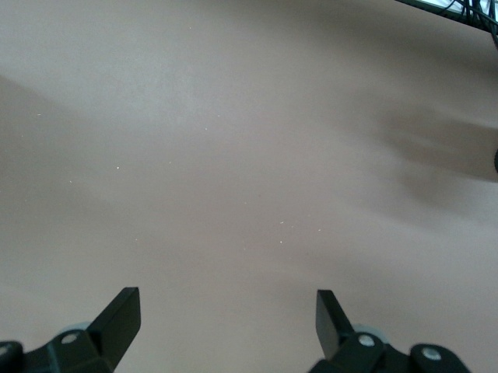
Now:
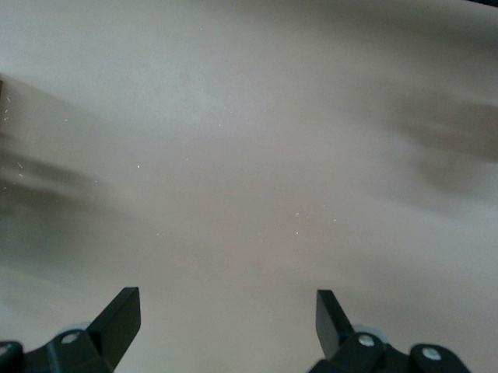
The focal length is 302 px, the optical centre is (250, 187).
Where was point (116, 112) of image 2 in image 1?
[95, 109]
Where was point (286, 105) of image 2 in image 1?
[275, 112]
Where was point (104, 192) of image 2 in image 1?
[79, 193]
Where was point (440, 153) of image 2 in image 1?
[424, 168]
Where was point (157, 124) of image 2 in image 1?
[140, 124]
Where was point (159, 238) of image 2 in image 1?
[138, 243]
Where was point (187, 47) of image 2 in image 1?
[175, 45]
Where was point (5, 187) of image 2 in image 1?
out of view
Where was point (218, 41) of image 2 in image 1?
[207, 42]
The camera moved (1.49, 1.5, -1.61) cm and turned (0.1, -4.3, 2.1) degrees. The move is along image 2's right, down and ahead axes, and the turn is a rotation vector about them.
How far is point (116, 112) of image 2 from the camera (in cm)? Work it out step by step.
In image 1: (95, 109)
Lens distortion: small
With the camera's turn undone = (95, 109) rotated by (-0.1, 4.3, -2.1) degrees = (120, 117)
Disparity in y = 117 - 112 = 5 px, too small to triangulate
Depth ~ 62.5 cm
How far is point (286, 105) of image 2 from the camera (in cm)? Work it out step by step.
In image 1: (275, 112)
Lens distortion: small
With the camera's turn undone = (275, 112) rotated by (-0.1, 4.3, -2.1) degrees = (295, 111)
Disparity in x = 295 - 286 = 9 px, too small to triangulate
Depth ~ 57.9 cm
